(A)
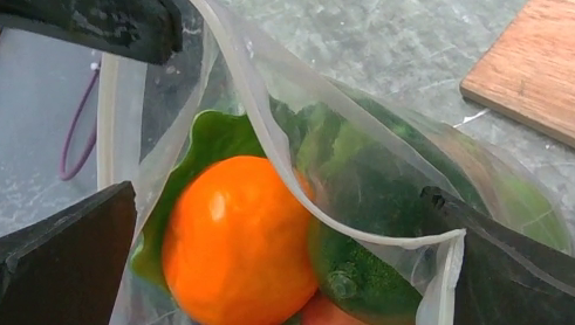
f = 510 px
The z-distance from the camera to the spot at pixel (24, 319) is 9.2 cm.
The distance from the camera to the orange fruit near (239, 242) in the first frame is 19.1 cm.
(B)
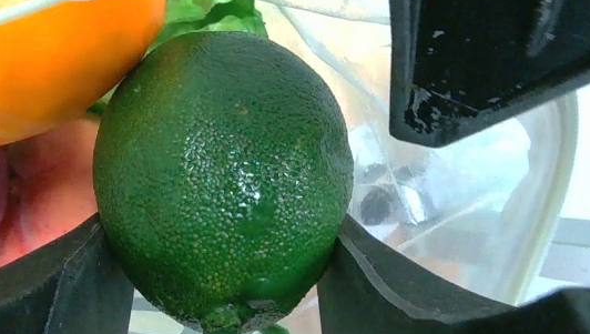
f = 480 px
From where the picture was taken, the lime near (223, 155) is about 9.4 cm away.
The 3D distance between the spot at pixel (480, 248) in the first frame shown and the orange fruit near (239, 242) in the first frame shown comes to 10.6 cm.
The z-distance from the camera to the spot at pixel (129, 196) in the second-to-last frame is 14.7 cm.
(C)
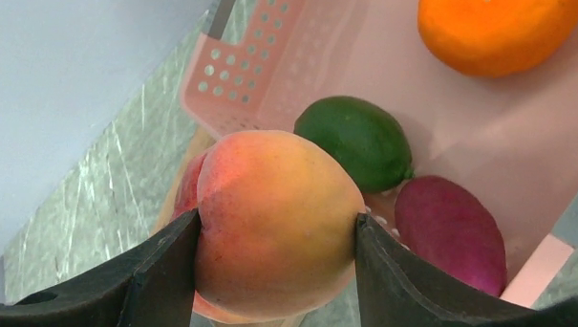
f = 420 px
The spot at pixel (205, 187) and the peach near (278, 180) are 2.4 cm apart.
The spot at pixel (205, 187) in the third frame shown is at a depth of 13.4 cm.
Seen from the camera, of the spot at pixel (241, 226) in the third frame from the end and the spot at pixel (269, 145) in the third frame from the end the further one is the spot at pixel (241, 226) in the third frame from the end.
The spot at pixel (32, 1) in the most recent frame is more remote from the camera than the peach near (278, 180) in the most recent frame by 28.9 cm.
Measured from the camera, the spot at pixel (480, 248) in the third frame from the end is 10.2 cm away.
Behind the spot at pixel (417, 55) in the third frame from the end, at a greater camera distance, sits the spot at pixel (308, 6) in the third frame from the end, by 8.6 cm.
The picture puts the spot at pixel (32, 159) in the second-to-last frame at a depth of 14.4 cm.
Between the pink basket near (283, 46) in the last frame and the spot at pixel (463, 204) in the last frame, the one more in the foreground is the spot at pixel (463, 204) in the last frame.
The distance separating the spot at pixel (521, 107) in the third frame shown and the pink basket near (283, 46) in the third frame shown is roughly 21.3 cm.
